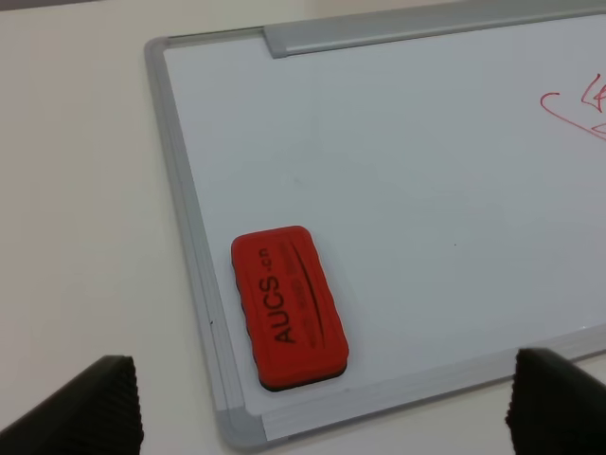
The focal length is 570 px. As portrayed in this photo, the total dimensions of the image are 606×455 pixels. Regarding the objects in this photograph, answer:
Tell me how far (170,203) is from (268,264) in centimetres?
10.6

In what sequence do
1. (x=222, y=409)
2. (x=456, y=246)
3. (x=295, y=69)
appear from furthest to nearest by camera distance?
(x=295, y=69) > (x=456, y=246) > (x=222, y=409)

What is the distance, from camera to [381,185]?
0.473m

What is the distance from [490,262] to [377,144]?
143 millimetres

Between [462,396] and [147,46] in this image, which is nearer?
[462,396]

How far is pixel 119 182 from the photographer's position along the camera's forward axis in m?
0.459

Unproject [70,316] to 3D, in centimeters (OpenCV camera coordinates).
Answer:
(-15.3, 6.1, 38.4)

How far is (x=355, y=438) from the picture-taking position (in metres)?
0.344

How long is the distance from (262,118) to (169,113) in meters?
0.082

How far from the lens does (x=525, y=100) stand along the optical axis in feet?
1.803

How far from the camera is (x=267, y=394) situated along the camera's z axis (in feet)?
1.168

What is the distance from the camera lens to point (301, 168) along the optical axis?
1.575 feet

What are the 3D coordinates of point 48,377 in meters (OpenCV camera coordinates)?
(-0.155, 0.094, 0.357)

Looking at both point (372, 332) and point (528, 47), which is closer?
point (372, 332)

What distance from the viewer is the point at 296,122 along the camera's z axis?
0.514 metres

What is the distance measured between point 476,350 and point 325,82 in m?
0.291

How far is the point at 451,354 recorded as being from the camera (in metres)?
0.381

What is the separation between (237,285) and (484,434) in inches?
7.21

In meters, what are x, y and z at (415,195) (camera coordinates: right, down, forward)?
(0.092, -0.023, 0.467)

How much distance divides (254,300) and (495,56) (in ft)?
1.255

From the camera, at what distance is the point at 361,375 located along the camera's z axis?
0.368 meters

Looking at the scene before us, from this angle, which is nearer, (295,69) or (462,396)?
(462,396)

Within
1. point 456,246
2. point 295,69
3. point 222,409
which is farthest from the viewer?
point 295,69
